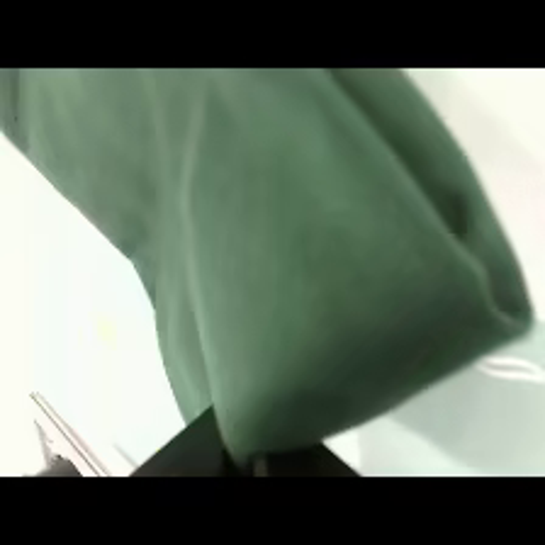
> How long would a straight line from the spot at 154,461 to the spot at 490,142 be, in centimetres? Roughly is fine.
Roughly 12 centimetres
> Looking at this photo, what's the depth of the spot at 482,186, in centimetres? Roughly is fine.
Roughly 16 centimetres
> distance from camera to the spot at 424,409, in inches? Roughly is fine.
Roughly 8 inches
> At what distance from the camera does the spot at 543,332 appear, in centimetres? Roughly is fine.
Roughly 16 centimetres
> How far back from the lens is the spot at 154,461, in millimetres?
Roughly 141 millimetres
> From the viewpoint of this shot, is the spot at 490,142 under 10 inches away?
Yes
